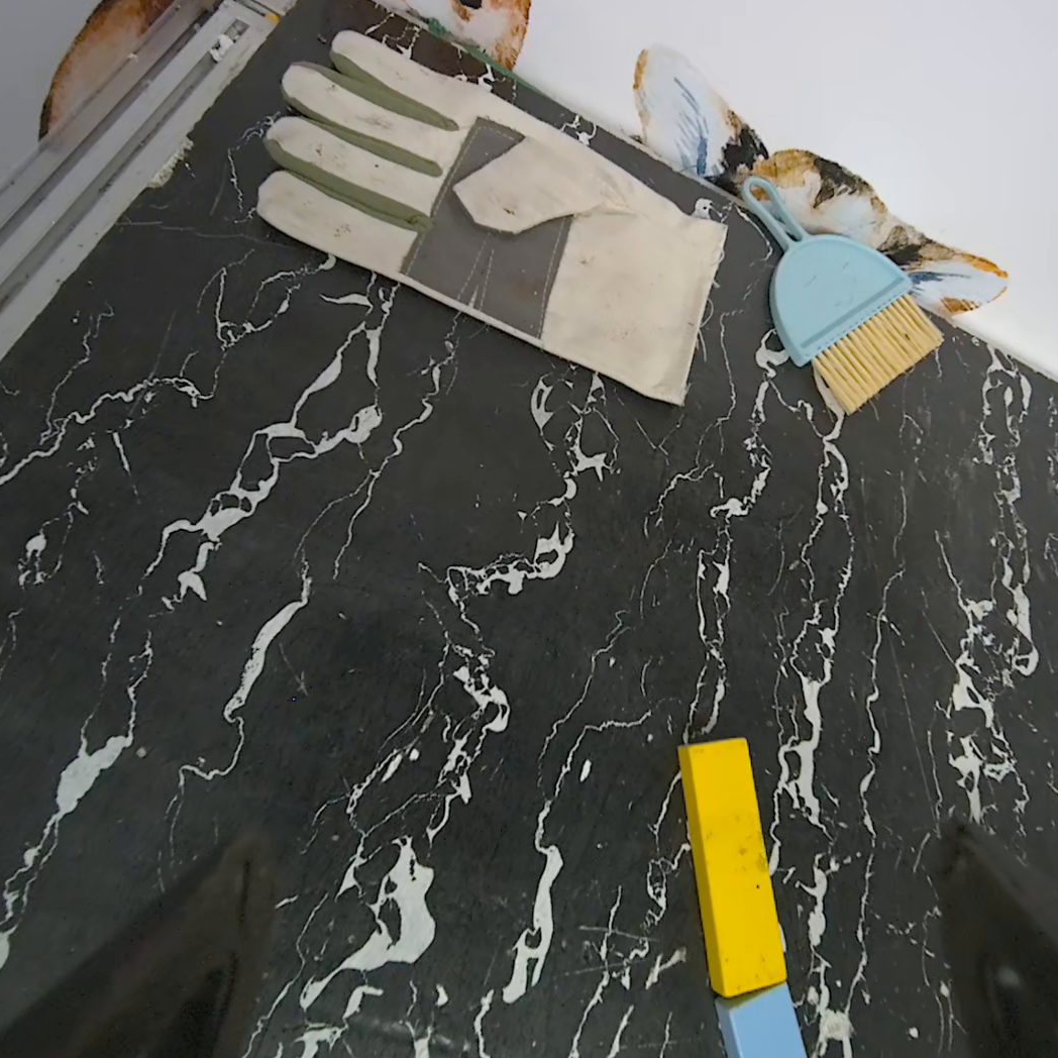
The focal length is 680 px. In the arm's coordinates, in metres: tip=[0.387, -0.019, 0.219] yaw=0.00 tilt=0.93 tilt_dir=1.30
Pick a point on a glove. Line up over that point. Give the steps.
Glove: at (426, 183)
Going straight down, the gripper lands at: (440, 819)
Gap right in the picture ≈ -0.036 m
Gap up in the picture ≈ 0.295 m
Picture right, in the arm's axes = (cos(yaw), sin(yaw)) = (cos(0.00), sin(0.00)) = (1.000, 0.000)
Picture up, in the arm's axes = (-sin(yaw), cos(yaw)) = (0.000, 1.000)
Move = gap right × picture right + gap up × picture up = -0.036 × (1.000, 0.000) + 0.295 × (0.000, 1.000) = (-0.036, 0.295) m
Target = tip + move = (0.387, -0.019) + (-0.036, 0.295) = (0.351, 0.276) m
Length of the move = √((-0.036)² + 0.295²) = 0.297 m
Lined up before moving (within 0.02 m)? 0.297 ≥ 0.02, so no
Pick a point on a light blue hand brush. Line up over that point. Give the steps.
Light blue hand brush: at (850, 322)
Going straight down, the gripper lands at: (440, 819)
Gap right in the picture ≈ 0.229 m
Gap up in the picture ≈ 0.266 m
Picture right, in the arm's axes = (cos(yaw), sin(yaw)) = (cos(0.00), sin(0.00)) = (1.000, 0.000)
Picture up, in the arm's axes = (-sin(yaw), cos(yaw)) = (0.000, 1.000)
Move = gap right × picture right + gap up × picture up = 0.229 × (1.000, 0.000) + 0.266 × (0.000, 1.000) = (0.229, 0.266) m
Target = tip + move = (0.387, -0.019) + (0.229, 0.266) = (0.616, 0.247) m
Length of the move = √(0.229² + 0.266²) = 0.351 m
Lined up before moving (within 0.02 m)? 0.351 ≥ 0.02, so no
